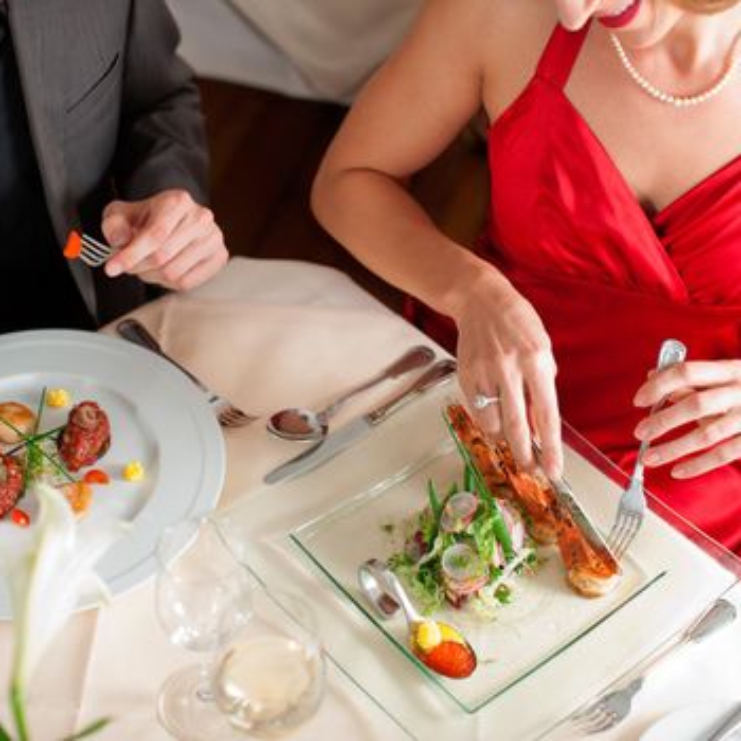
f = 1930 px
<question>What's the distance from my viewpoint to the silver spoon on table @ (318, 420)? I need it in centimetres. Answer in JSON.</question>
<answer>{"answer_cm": 153.2}</answer>
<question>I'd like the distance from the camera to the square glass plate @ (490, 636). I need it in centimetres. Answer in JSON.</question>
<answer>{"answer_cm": 140.6}</answer>
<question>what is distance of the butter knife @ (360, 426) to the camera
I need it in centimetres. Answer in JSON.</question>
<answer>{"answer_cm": 152.6}</answer>
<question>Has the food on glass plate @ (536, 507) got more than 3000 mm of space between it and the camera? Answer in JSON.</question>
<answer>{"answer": false}</answer>
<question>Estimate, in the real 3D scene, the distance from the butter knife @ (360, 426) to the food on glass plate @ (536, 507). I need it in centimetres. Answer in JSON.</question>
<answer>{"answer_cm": 15.9}</answer>
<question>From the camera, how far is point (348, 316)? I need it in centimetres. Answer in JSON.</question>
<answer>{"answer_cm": 162.1}</answer>
